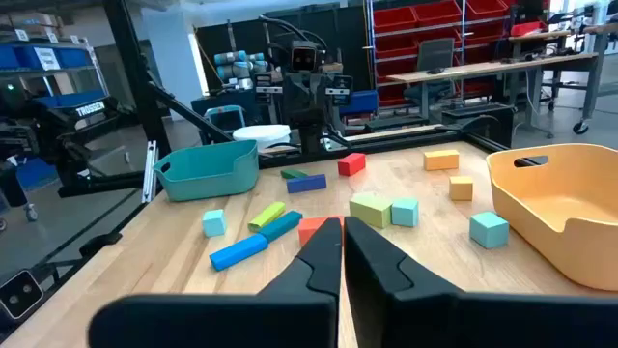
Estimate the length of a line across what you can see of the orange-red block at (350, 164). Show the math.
True span ≈ 6.6 cm
Opposite edges: (339, 171), (365, 156)
Span in the image = √((365 - 339)² + (171 - 156)²) = 30 px
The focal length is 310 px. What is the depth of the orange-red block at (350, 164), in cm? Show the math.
Depth = focal length · true span / span in the image = 310 · 6.6 / 30 = 68.2 cm
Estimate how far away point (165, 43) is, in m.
4.17
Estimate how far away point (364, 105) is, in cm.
375.5
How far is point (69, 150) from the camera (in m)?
0.76
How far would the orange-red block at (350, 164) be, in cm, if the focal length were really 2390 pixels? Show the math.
Depth = focal length · true span / span in the image = 2390 · 6.6 / 30 = 525.8 cm
